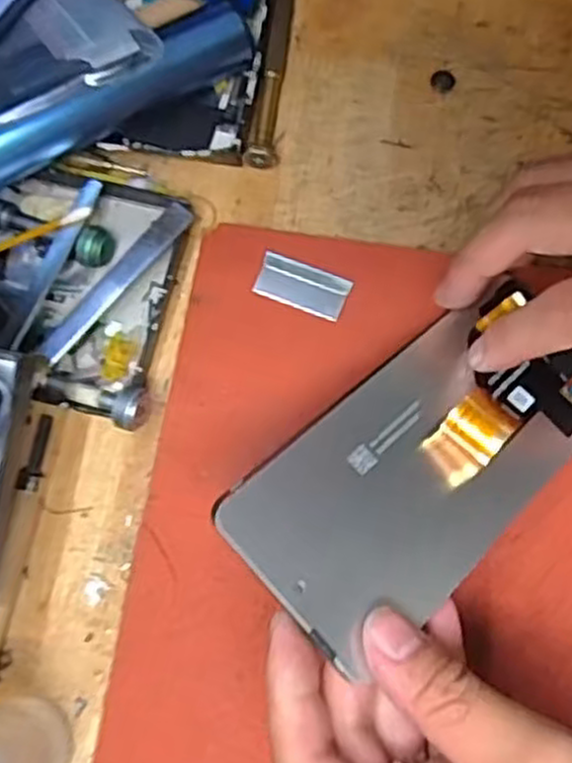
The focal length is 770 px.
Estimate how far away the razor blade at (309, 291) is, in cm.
32.8
